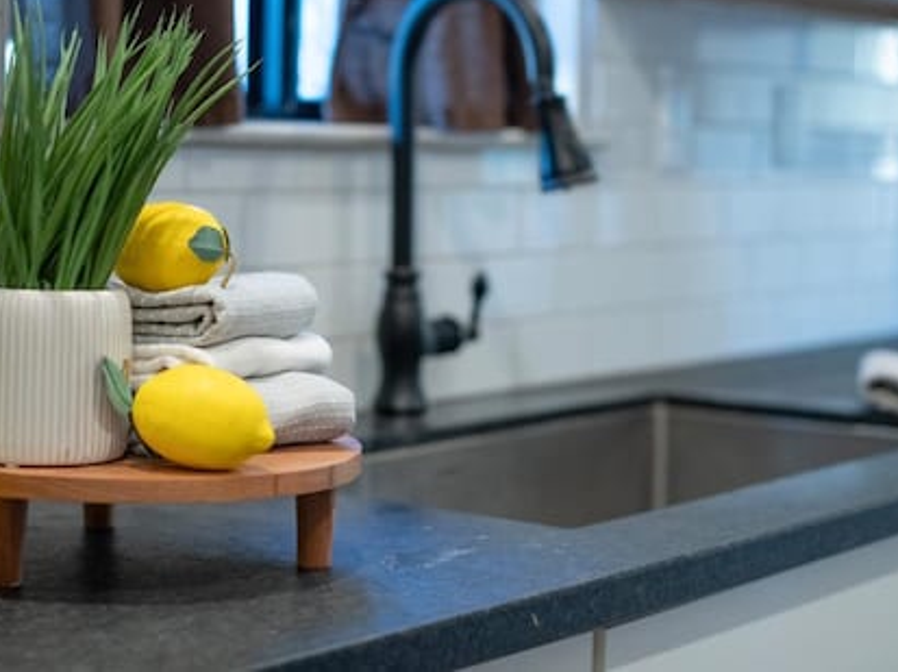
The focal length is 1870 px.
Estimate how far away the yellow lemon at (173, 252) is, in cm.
136.5
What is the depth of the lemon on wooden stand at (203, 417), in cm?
126.6
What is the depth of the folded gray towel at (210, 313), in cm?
137.3
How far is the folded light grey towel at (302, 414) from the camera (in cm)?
138.4
